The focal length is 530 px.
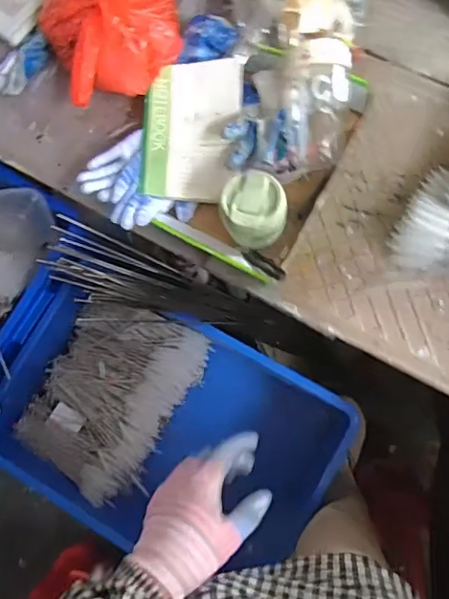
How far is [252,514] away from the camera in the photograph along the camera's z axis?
484 millimetres

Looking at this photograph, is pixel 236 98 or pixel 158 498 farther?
pixel 236 98

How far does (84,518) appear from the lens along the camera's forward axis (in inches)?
37.51

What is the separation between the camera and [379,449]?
4.267 feet

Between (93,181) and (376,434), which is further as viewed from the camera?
(376,434)

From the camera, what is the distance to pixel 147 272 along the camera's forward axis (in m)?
0.931

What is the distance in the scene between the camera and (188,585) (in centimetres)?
43.0

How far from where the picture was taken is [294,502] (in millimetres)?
1147

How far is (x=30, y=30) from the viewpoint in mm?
799

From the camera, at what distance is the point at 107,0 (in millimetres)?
674

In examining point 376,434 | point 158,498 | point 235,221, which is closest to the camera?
point 158,498

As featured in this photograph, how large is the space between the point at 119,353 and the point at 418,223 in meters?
0.614

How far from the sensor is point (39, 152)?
830mm

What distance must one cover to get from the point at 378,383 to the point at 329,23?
827 mm

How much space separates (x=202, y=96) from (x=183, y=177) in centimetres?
11.6

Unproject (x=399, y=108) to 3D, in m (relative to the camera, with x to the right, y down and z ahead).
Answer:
(0.246, -0.269, 0.758)

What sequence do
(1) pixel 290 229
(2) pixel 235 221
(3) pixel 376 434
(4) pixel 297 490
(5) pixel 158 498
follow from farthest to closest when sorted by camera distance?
(3) pixel 376 434
(4) pixel 297 490
(1) pixel 290 229
(2) pixel 235 221
(5) pixel 158 498

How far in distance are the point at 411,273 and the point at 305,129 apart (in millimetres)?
241

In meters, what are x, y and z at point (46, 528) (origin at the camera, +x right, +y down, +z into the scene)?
(-0.452, 0.581, 1.334)

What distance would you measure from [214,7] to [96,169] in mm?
326

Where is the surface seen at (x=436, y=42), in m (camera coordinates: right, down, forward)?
(0.302, -0.368, 0.772)

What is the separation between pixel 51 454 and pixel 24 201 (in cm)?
49.9
